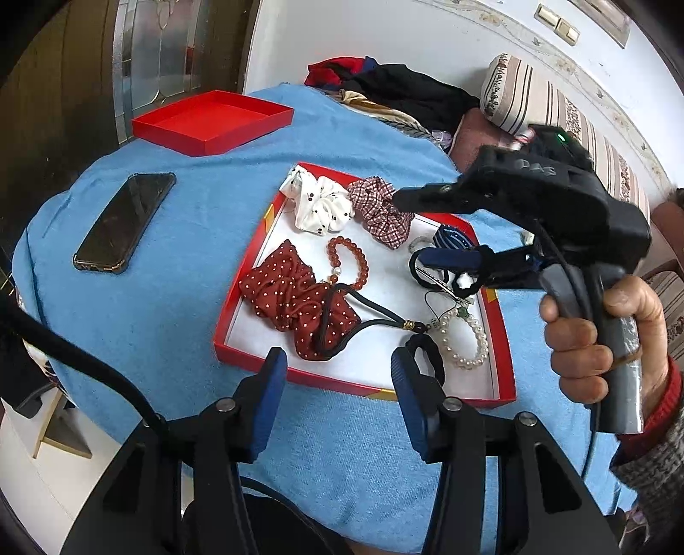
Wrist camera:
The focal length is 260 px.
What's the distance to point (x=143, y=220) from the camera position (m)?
Roughly 0.214 m from the viewpoint.
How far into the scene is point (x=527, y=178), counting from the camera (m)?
I'd estimate 0.099 m.
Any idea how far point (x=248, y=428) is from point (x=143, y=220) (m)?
I get 0.256 m.
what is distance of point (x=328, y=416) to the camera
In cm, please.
Close to 17.2 cm.
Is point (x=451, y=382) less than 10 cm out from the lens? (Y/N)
N
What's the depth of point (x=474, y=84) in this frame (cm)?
It's about 58.3 cm away.
